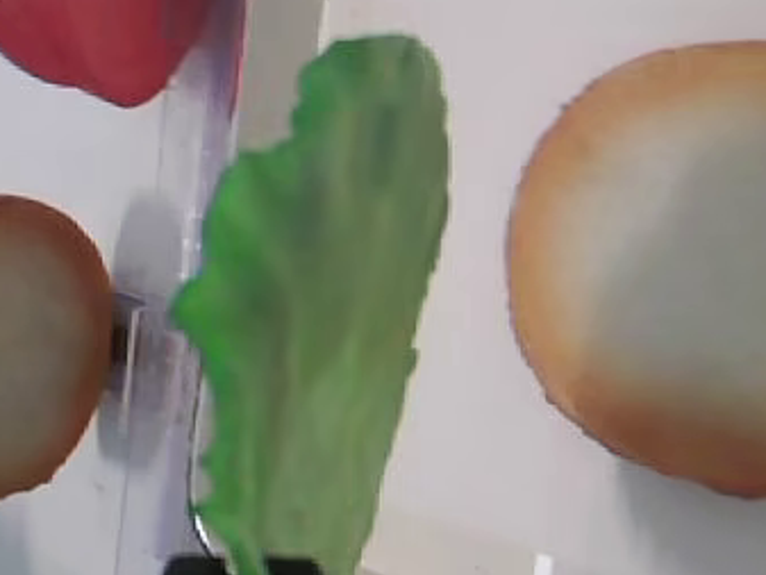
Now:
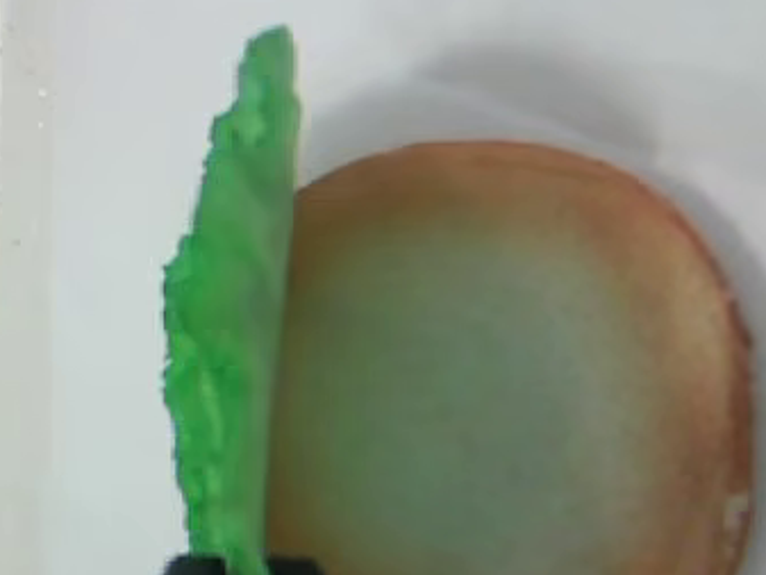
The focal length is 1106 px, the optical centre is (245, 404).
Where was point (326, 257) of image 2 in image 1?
[615, 132]
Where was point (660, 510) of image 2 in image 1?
out of view
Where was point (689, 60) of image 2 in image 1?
out of view
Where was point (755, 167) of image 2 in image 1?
out of view
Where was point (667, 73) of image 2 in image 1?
out of view
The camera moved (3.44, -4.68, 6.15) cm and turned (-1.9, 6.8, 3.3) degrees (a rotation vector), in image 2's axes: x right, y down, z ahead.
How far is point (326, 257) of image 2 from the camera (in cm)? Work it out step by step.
Same point in image 1: (615, 132)
Lens distortion: small
Without the rotation = (615, 132) rotated by (1.9, -6.8, -3.3) degrees = (460, 85)
Parallax in y = 85 - 257 = -172 px
Pixels from centre = 85 - 404 = -319 px
Depth = (focal length * move down - pixels from centre * move ahead) / parallax = (1106 * (-4.68) - (-319) * 6.15) / (-172) = (-5176.08 - (-1961.85)) / (-172) = -3214.23 / (-172) = 18.7 cm
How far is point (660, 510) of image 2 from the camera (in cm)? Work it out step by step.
Same point in image 1: out of view, so can't triangulate
Depth by eye: about 16.8 cm
